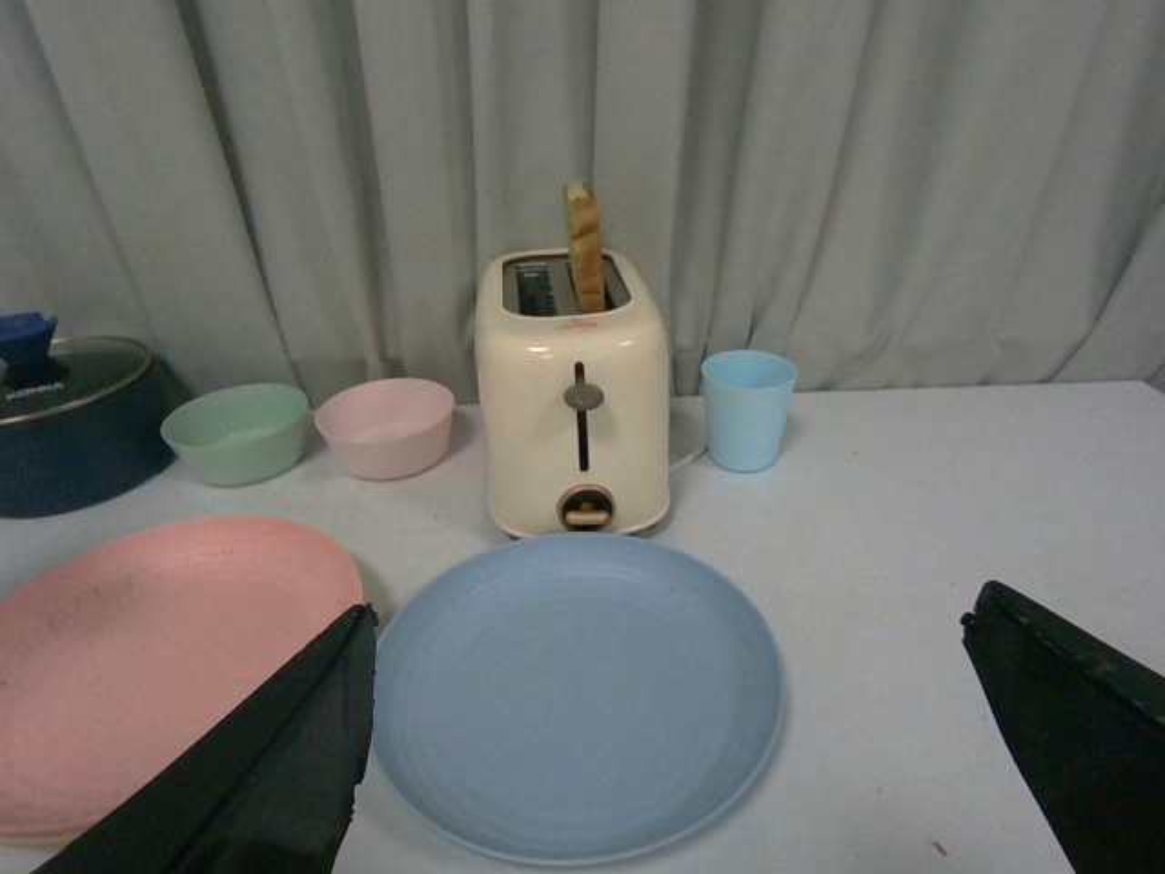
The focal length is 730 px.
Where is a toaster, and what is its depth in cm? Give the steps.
Pixel: (572, 381)
Edge pixels: (478, 395), (668, 388)
Size in pixels = sqrt((668 - 478)**2 + (395 - 388)**2) = 190 px
Real size ~ 12.6 cm
Depth = focal length * real size / size in pixels = 730 * 12.6 / 190 = 48.4 cm
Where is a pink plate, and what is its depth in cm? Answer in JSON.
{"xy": [139, 641], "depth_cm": 44.4}
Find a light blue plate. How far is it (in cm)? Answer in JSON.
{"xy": [579, 691], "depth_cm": 40.7}
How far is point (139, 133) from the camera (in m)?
0.55
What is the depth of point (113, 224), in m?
0.59
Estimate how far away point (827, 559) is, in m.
0.51
